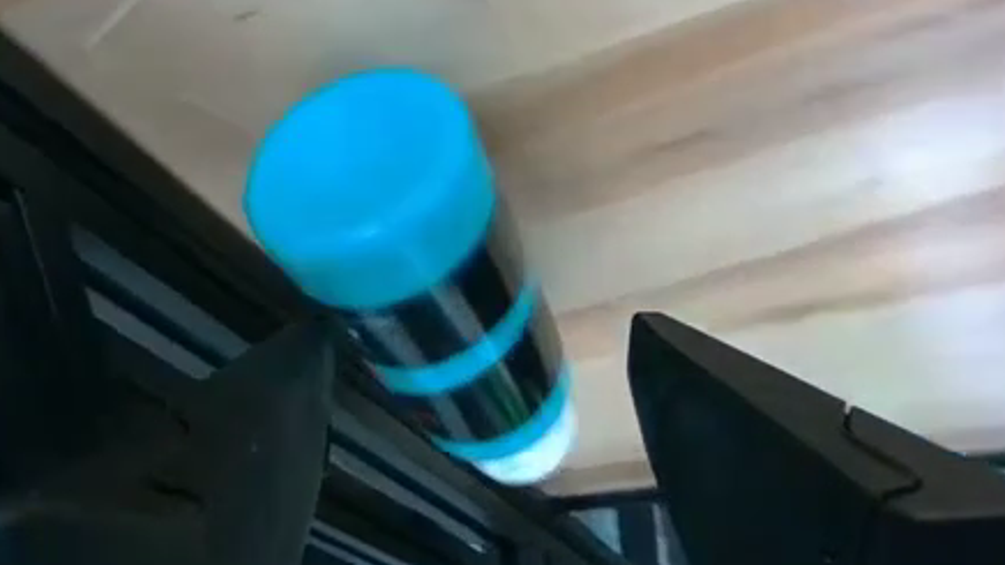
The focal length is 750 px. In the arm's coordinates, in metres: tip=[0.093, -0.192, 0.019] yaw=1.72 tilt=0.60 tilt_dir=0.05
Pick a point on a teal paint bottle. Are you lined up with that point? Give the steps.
Teal paint bottle: at (409, 307)
Spot straight below the gripper: (488, 342)
Offset right in the picture: about -0.012 m
Offset up in the picture: about 0.017 m
Picture right, in the arm's axes = (cos(yaw), sin(yaw)) = (cos(1.72), sin(1.72)) = (-0.149, 0.989)
Picture up, in the arm's axes = (-sin(yaw), cos(yaw)) = (-0.989, -0.149)
Move = offset right * picture right + offset up * picture up = -0.012 * (-0.149, 0.989) + 0.017 * (-0.989, -0.149) = (-0.015, -0.014) m
Target = tip + move = (0.093, -0.192) + (-0.015, -0.014) = (0.078, -0.206) m
Length of the move = sqrt((-0.015)^2 + (-0.014)^2) = 0.021 m
Lined up (within 0.02 m)? 0.021 >= 0.02, so no
